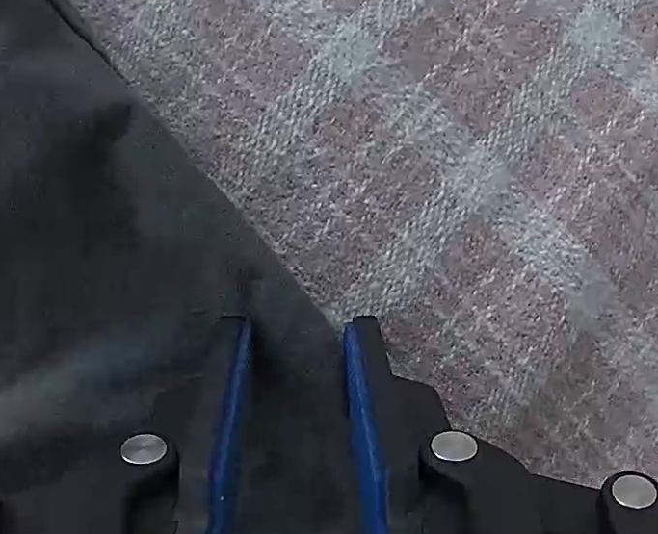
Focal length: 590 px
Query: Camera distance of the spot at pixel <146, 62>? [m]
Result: I'd estimate 0.130 metres.
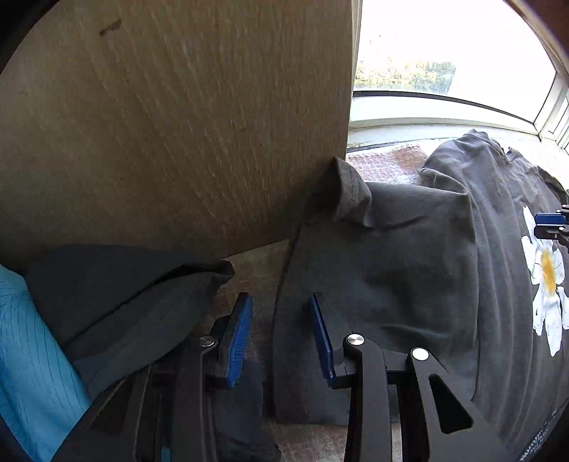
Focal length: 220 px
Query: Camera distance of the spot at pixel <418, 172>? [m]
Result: I'd estimate 0.164 metres.
